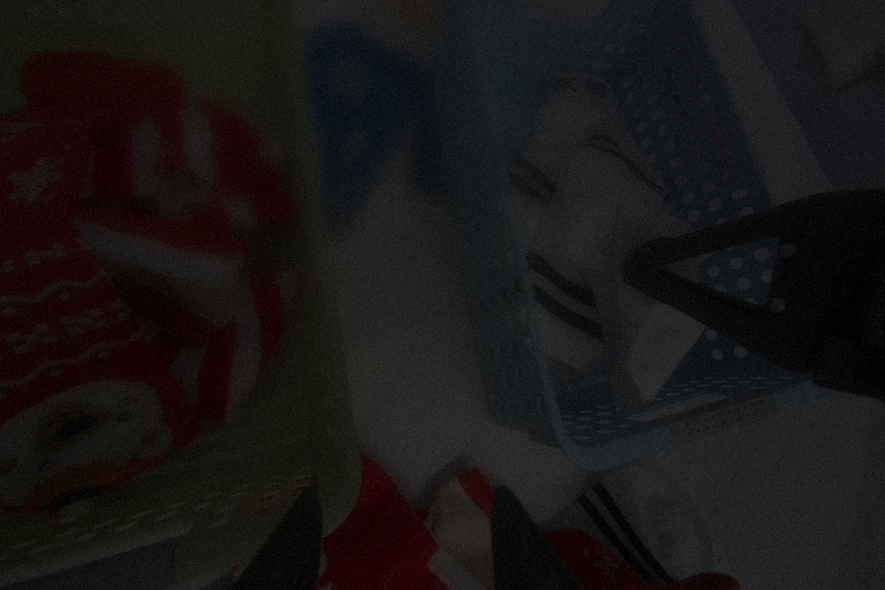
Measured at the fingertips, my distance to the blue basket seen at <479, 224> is seven inches.
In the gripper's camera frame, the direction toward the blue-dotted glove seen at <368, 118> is up.
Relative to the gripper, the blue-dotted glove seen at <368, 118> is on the left.
